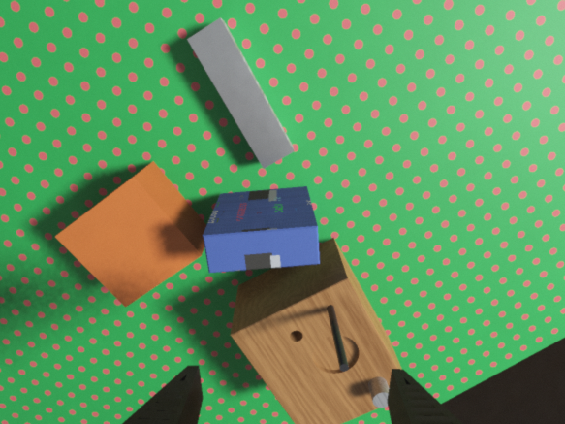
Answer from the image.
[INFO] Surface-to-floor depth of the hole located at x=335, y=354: 3 mm
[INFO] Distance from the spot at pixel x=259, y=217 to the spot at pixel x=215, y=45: 99 mm
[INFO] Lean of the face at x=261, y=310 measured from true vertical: 0 degrees
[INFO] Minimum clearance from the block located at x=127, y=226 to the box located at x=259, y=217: 11 mm
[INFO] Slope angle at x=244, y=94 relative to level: 0 degrees
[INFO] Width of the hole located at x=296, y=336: 8 mm
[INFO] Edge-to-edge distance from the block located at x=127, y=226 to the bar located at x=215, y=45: 59 mm
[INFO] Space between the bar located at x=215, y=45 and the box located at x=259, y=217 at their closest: 19 mm
